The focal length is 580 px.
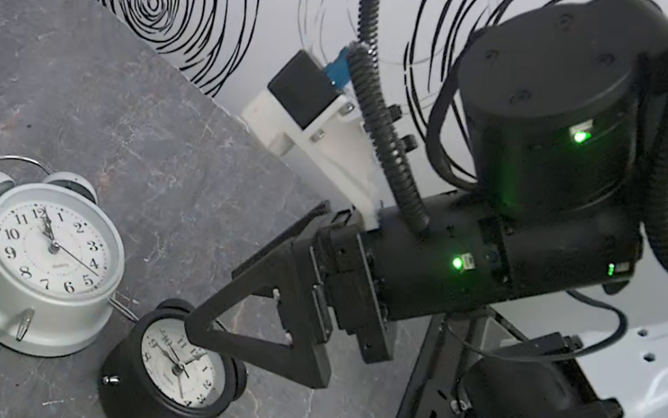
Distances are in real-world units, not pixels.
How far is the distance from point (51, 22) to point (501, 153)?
58.0 centimetres

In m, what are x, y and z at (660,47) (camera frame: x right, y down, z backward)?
(0.102, -0.050, -0.243)

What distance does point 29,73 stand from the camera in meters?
0.549

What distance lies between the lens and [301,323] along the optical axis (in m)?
0.280

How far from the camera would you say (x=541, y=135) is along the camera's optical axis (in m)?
0.242

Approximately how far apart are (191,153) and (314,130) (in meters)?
0.353

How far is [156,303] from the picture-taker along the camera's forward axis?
45.7 centimetres

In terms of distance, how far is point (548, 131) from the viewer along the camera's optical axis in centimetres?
24.2

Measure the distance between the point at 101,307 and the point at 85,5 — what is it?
1.596ft

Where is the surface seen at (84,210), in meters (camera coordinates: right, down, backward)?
(-0.187, 0.000, -0.409)

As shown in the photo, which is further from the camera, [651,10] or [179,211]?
[179,211]

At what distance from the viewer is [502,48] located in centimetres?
26.3

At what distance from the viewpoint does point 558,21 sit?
263mm

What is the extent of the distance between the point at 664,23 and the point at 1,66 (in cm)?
52.6

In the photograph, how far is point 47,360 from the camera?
1.179 feet

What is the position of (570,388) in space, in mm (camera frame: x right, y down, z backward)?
(144, 111, -439)

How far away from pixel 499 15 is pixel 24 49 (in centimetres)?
49.8

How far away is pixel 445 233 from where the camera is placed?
304 mm

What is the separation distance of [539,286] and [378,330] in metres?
0.072
